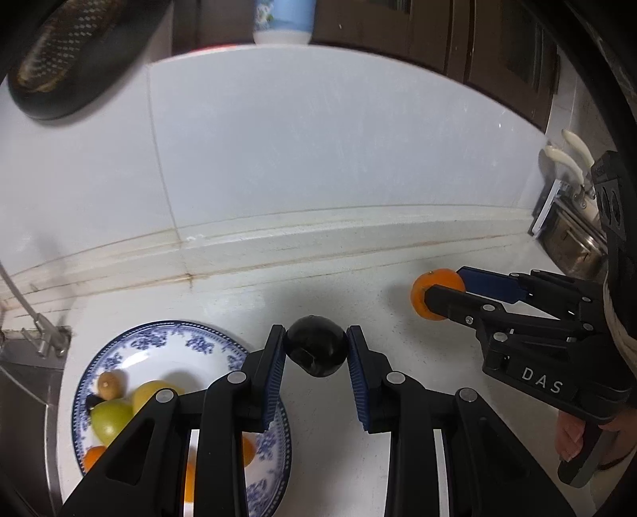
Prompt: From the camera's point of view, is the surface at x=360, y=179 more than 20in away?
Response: No

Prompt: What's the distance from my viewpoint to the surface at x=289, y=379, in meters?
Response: 0.196m

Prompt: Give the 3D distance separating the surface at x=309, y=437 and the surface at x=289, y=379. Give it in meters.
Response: 0.054m

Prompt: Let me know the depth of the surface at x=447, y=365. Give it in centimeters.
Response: 20.8cm

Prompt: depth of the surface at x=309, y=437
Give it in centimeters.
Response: 16.0cm

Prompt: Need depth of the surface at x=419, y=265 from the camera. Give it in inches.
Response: 12.5in

